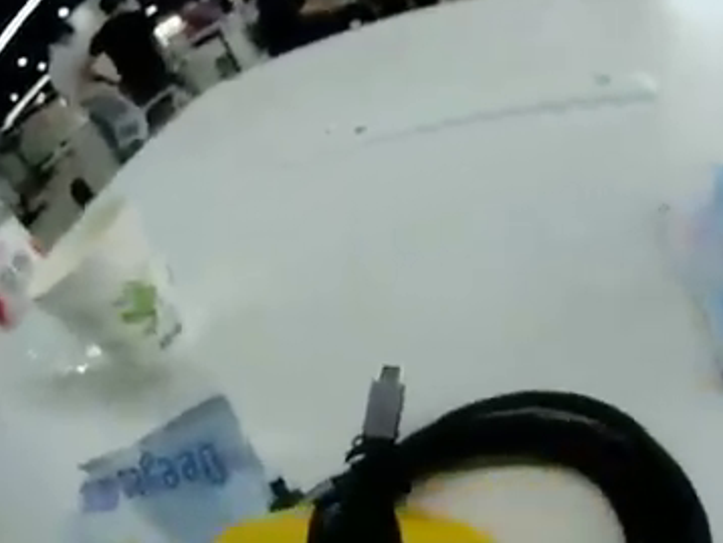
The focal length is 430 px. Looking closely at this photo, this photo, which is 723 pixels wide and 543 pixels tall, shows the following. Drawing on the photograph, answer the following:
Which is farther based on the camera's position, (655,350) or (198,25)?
(198,25)

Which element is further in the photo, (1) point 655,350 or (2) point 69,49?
(2) point 69,49

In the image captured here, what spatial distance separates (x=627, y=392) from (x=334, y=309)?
126 mm

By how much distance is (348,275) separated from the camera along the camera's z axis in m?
0.205

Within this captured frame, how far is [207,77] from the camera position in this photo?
3.061 metres

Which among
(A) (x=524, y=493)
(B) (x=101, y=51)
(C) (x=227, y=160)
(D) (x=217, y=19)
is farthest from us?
(D) (x=217, y=19)

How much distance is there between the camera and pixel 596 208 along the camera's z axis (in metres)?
0.176

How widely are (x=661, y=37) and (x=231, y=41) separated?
342.5cm

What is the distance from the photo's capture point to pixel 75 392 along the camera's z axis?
230 mm

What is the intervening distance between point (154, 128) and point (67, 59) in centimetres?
113.9

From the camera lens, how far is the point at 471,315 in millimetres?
160

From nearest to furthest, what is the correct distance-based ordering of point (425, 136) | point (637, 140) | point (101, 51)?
point (637, 140) → point (425, 136) → point (101, 51)

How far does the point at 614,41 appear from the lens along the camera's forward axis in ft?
1.088

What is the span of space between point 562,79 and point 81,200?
4779 mm

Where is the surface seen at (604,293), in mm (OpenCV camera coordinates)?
(92, 6, 143)

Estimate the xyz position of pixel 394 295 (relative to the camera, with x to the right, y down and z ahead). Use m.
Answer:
(0.014, 0.010, 0.184)

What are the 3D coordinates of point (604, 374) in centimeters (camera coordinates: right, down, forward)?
(8.0, 3.1, 12.1)

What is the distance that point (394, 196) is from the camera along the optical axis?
242 millimetres

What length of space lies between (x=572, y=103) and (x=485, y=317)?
0.644ft

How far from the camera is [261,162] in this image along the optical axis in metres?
0.369

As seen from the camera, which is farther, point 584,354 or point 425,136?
point 425,136

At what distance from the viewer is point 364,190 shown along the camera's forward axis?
0.259 meters

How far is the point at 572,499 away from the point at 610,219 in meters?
0.125
